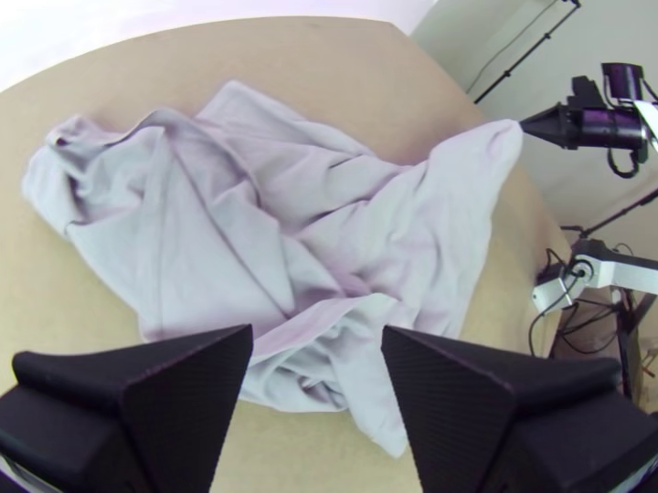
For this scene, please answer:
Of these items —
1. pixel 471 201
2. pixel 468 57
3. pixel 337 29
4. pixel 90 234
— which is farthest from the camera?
pixel 468 57

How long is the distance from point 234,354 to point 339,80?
0.454 meters

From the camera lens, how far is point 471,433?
5.1 cm

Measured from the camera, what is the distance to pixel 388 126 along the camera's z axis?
1.447 feet

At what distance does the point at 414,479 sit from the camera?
250 millimetres

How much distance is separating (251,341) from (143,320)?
0.157 meters

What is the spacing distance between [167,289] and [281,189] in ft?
0.476

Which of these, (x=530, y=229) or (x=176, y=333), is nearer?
(x=176, y=333)

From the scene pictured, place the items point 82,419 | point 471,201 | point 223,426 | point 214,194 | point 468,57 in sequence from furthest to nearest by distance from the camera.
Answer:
point 468,57
point 471,201
point 214,194
point 223,426
point 82,419

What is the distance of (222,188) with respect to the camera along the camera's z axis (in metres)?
0.260

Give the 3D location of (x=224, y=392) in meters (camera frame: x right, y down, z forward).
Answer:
(-0.030, 0.042, 0.080)

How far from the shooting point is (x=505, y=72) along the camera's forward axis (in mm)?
1222

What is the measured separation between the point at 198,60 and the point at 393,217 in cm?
32.0

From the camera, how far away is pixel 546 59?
3.954 feet

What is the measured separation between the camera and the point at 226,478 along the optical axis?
0.618ft

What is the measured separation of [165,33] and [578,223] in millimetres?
2241

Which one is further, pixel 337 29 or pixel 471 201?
pixel 337 29

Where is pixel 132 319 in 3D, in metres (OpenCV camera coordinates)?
(-0.153, 0.057, 0.208)

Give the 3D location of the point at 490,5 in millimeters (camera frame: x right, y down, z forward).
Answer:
(842, -1240, 1103)

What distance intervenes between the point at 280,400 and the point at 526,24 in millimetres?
2030

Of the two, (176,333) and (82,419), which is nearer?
(82,419)

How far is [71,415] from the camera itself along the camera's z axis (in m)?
0.034

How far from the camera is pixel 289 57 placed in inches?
16.29
